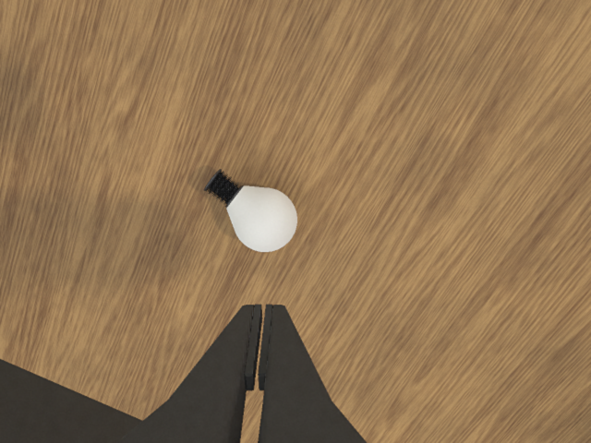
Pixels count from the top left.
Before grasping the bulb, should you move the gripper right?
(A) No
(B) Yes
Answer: A
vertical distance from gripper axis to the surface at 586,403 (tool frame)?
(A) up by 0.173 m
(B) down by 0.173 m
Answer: B
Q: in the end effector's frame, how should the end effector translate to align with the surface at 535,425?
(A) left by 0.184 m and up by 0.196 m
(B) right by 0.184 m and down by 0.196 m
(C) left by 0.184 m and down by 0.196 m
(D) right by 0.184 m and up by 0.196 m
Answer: B
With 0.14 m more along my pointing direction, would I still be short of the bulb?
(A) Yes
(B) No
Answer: B
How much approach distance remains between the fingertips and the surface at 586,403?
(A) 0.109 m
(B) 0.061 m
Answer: A
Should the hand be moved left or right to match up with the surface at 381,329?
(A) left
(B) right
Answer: B
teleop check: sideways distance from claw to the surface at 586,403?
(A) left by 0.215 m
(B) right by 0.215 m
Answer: B
